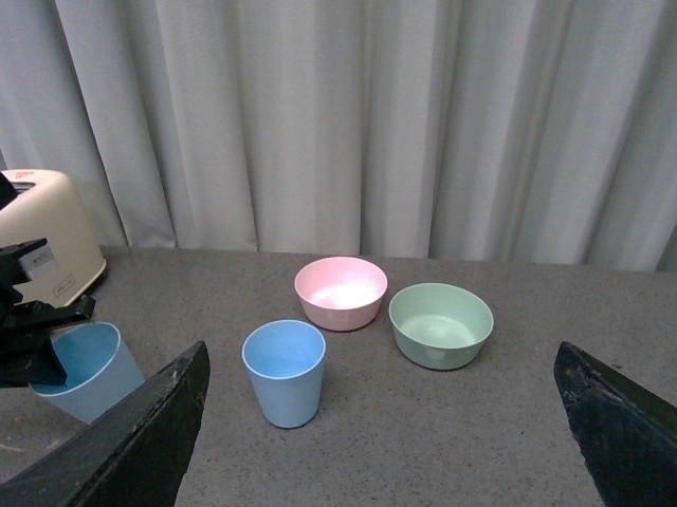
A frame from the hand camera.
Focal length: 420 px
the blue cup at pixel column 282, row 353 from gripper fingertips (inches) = 14
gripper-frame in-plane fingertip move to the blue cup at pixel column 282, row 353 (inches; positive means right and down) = (-3, 9)
